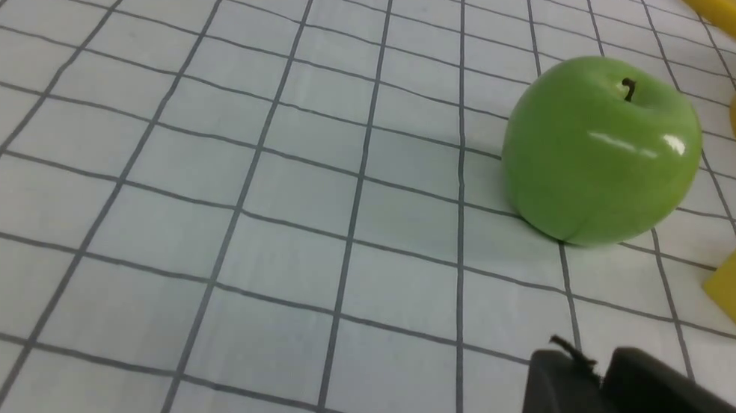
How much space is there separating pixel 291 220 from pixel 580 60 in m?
0.135

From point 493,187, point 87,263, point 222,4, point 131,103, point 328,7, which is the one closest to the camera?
point 87,263

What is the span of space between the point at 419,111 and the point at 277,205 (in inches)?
4.25

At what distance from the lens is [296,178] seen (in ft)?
0.947

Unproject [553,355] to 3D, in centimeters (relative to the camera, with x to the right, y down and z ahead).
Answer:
(3.0, 2.5, 11.2)

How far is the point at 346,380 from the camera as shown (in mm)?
226

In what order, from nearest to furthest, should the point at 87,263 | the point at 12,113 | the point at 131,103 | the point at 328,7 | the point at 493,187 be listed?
the point at 87,263
the point at 12,113
the point at 131,103
the point at 493,187
the point at 328,7

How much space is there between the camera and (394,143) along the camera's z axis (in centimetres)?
32.4

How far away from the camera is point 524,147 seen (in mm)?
282

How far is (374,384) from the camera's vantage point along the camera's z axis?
0.228 m

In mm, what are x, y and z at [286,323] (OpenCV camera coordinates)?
(-29, 41, 236)

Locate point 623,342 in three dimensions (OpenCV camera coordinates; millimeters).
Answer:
(101, 54, 274)

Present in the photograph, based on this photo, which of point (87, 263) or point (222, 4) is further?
point (222, 4)

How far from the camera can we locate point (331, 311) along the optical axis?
0.244 metres

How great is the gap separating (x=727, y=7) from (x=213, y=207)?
0.439 meters

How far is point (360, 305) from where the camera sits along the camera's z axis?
0.250 meters

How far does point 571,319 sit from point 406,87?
0.151m

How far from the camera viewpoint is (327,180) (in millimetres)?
293

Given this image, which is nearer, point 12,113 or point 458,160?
point 12,113

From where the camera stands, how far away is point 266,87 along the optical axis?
1.078 ft

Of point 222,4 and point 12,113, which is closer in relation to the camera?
point 12,113

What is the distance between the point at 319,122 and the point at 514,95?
0.408 feet

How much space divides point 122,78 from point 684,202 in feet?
0.923
